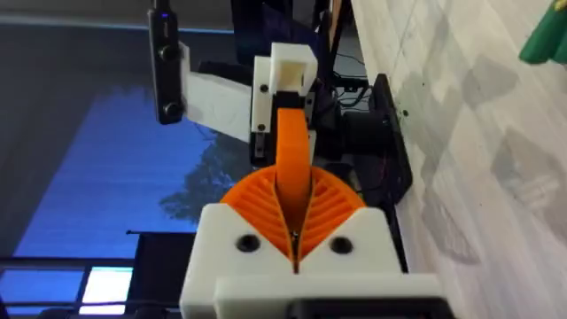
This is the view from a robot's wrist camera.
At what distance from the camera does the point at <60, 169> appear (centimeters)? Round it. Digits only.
272

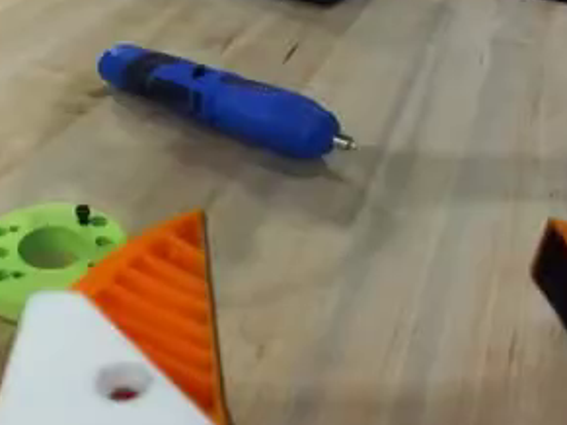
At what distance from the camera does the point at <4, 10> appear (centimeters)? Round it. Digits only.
69

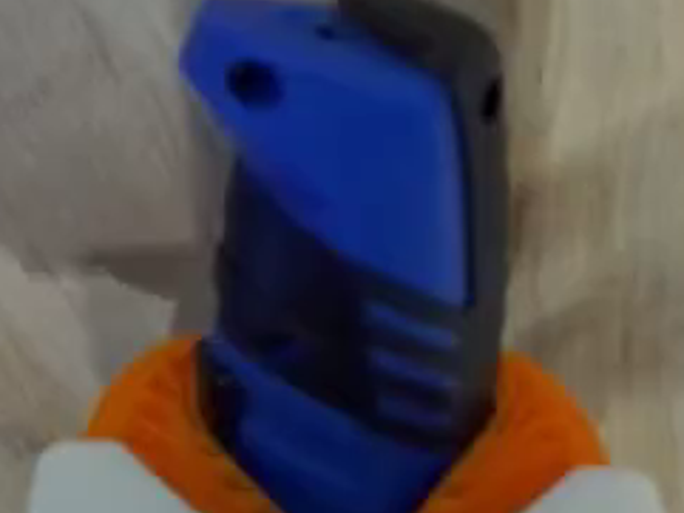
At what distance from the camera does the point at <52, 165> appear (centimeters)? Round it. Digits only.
19

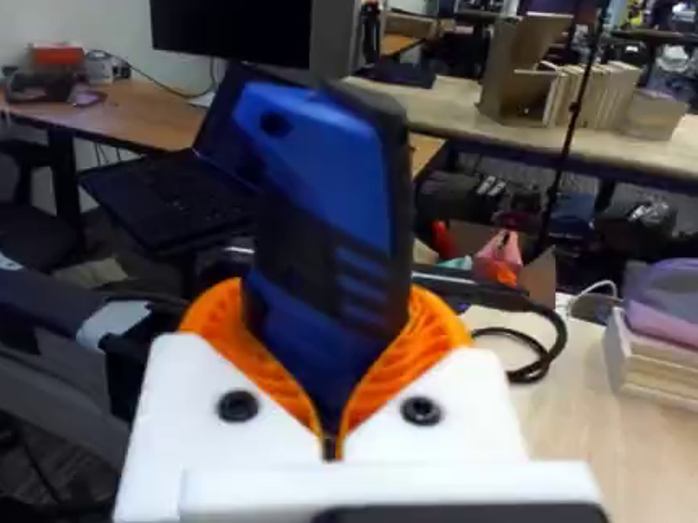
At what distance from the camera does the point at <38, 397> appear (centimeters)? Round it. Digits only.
41

